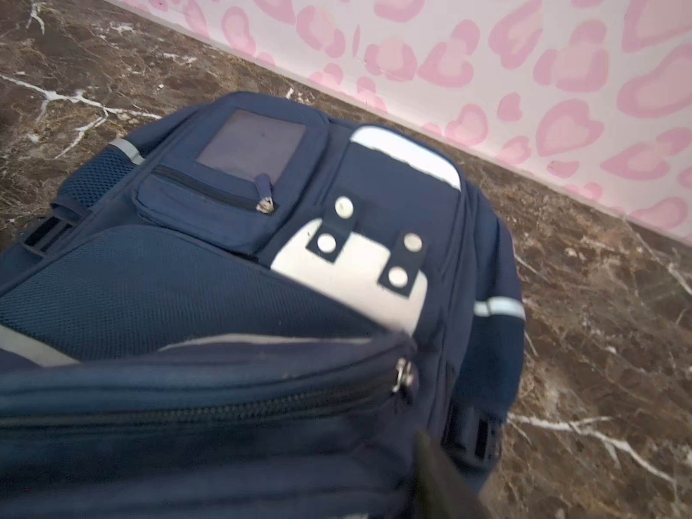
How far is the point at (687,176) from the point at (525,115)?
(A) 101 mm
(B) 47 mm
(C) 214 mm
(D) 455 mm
(C)
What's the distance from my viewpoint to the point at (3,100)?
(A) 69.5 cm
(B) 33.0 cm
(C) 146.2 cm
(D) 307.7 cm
(B)
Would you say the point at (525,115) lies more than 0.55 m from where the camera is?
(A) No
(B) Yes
(A)
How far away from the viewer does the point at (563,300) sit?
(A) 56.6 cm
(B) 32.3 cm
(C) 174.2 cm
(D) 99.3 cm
(B)
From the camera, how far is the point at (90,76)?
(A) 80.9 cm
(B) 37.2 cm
(B)
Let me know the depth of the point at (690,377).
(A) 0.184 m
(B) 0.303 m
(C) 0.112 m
(B)
